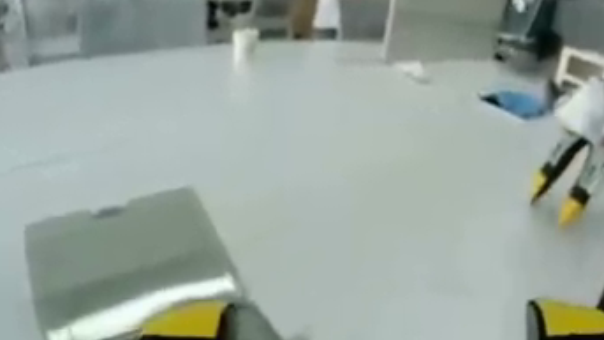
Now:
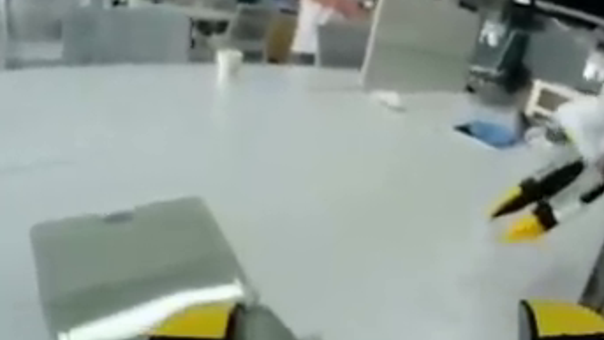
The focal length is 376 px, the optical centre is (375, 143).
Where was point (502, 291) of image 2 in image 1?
[524, 273]
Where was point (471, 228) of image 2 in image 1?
[492, 207]
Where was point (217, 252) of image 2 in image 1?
[208, 247]
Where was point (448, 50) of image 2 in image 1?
[474, 18]
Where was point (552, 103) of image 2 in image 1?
[582, 71]
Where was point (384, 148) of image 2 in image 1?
[404, 123]
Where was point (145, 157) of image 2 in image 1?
[154, 145]
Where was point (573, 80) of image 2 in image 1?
out of view
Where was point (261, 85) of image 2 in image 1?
[281, 63]
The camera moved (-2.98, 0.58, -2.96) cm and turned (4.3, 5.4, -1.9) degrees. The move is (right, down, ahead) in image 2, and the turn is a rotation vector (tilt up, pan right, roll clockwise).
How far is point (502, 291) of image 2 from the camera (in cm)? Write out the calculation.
In image 1: (524, 273)
Lens distortion: too large to triangulate
Estimated depth ≈ 39.7 cm
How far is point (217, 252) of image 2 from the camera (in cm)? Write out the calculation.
In image 1: (208, 247)
Lens distortion: too large to triangulate
Estimated depth ≈ 28.0 cm
